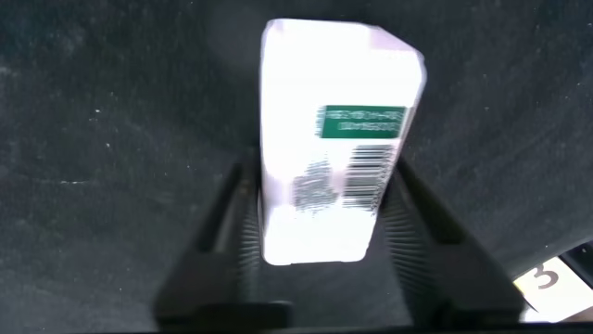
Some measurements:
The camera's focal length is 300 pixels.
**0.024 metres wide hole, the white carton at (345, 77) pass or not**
no

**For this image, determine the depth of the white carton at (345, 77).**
7 centimetres

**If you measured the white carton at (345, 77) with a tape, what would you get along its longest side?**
8 centimetres

